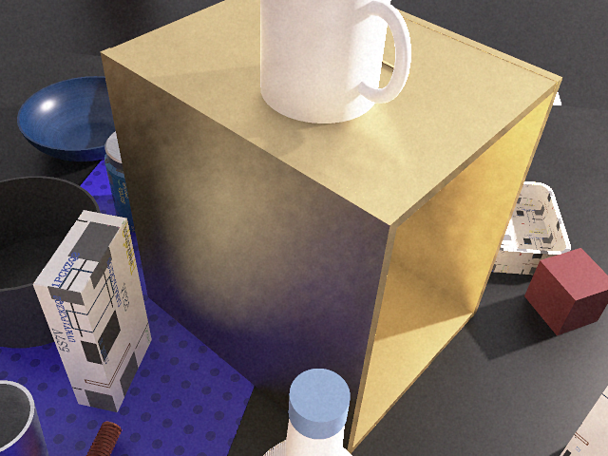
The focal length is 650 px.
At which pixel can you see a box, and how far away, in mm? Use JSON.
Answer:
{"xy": [96, 309], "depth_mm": 541}

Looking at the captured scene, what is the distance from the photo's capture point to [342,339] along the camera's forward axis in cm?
49.9

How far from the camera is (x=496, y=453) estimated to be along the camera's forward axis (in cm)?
62.2

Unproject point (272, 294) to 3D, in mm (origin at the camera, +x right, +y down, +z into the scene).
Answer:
(-26, 56, 538)

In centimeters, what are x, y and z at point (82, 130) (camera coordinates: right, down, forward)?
(-32.4, -14.2, 94.9)

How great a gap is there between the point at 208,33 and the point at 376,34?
0.179 metres

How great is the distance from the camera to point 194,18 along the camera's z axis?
22.47 inches

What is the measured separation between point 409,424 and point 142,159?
1.187ft

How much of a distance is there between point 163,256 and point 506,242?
17.18 inches

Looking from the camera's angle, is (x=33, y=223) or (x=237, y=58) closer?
(x=237, y=58)

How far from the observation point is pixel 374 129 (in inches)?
18.25

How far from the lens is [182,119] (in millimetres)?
490

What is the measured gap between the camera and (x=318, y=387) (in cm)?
32.2

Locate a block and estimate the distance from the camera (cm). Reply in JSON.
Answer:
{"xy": [569, 291], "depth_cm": 69.2}

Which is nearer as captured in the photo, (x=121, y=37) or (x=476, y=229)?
(x=476, y=229)

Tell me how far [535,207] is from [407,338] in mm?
306

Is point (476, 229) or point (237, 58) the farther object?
point (476, 229)

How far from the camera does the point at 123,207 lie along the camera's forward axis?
2.550 feet

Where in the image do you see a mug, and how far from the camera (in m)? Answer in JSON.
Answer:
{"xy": [329, 57], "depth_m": 0.429}

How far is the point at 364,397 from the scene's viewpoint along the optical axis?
2.122 feet
